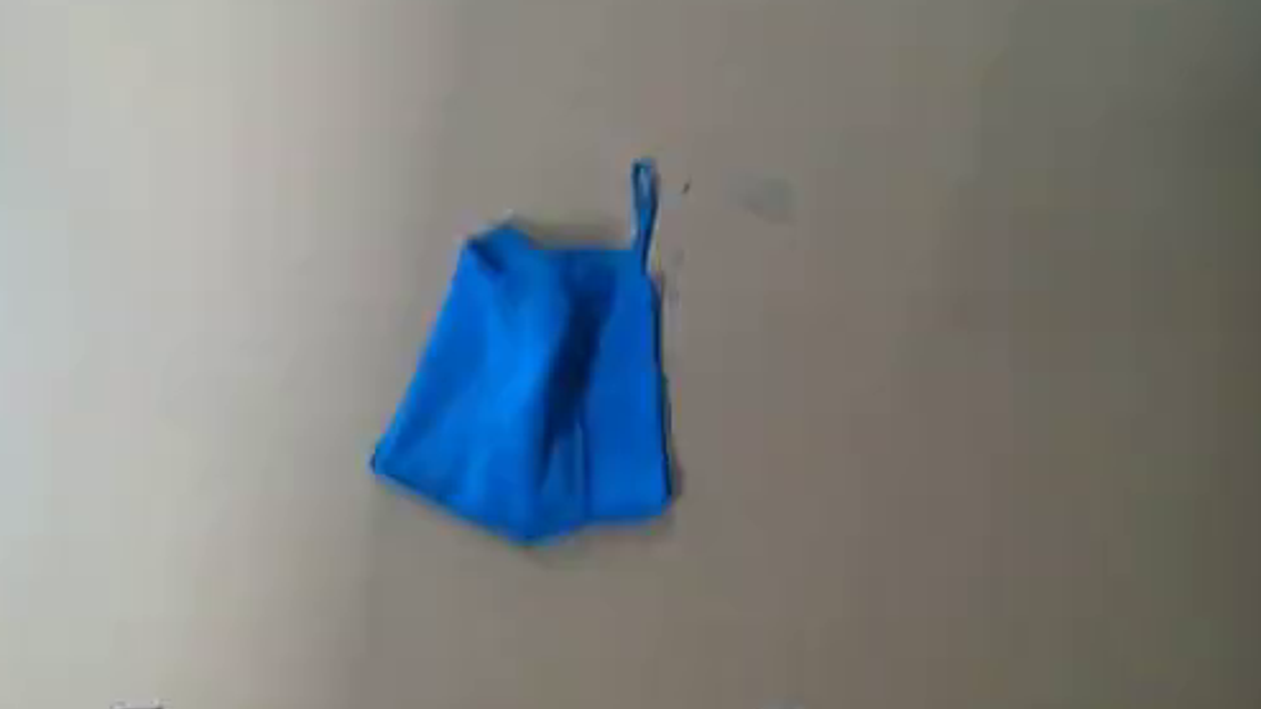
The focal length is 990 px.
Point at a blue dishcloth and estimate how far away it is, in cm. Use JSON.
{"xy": [527, 429], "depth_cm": 52.1}
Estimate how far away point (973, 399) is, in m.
0.558
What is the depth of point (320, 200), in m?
0.499
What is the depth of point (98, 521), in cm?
51.4
